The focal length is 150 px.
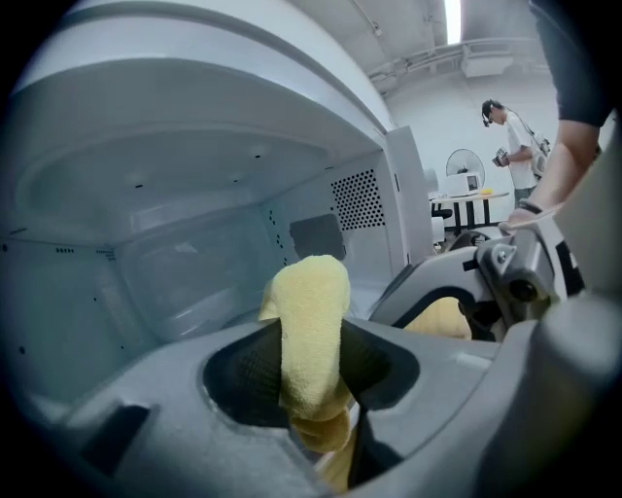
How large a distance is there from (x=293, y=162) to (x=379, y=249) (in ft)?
0.471

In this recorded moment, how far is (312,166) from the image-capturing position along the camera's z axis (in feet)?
0.539

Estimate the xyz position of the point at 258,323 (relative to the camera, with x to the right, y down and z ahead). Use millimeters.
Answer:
(-30, 44, 76)

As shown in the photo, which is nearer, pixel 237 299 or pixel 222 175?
pixel 222 175

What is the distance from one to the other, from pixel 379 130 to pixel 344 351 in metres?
0.206

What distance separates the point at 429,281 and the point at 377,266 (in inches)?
3.81

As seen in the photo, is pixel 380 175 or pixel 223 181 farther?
pixel 223 181

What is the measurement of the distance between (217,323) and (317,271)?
23.1 centimetres

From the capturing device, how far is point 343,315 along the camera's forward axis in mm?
87

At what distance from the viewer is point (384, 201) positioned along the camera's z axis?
14.8 centimetres

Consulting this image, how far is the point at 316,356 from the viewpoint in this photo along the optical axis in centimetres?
7.7

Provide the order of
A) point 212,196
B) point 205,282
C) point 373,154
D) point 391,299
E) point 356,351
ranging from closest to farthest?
point 356,351 < point 391,299 < point 373,154 < point 212,196 < point 205,282

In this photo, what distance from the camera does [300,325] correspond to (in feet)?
0.263

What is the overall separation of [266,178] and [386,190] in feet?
0.503

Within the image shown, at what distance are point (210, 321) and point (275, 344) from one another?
0.718 feet

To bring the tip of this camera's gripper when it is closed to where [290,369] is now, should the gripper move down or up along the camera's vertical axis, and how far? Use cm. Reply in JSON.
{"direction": "down", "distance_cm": 2.5}

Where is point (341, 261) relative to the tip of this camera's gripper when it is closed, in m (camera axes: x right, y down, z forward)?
(0.037, -0.032, 0.102)

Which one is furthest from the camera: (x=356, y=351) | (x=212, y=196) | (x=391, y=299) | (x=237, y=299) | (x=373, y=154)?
(x=237, y=299)

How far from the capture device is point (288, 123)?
0.061 meters

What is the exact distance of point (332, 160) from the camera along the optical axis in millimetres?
147

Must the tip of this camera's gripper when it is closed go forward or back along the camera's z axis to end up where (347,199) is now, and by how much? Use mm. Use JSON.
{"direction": "forward", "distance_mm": 68}

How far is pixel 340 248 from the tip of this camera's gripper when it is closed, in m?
0.114

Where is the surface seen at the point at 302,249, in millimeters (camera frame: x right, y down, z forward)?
(-14, 5, 261)

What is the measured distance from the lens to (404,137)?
5.35 inches

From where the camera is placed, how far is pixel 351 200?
0.567ft

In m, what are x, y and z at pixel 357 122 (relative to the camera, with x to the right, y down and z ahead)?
(0.032, -0.085, 0.080)
